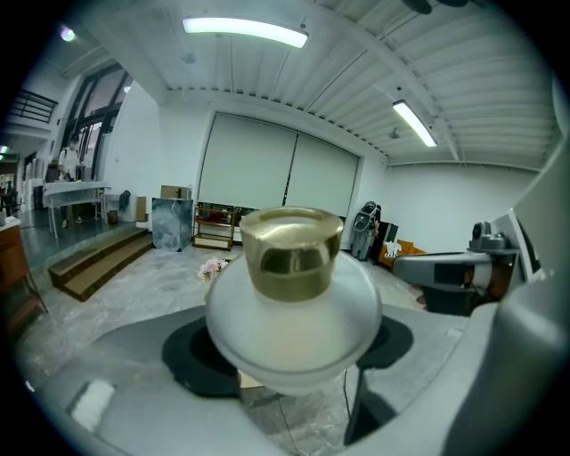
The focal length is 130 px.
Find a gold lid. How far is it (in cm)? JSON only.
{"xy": [291, 253], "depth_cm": 5.7}
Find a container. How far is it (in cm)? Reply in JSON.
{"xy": [293, 306], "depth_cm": 6.1}
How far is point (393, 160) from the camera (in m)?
2.618
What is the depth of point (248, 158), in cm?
221.0
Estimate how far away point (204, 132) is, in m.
1.732
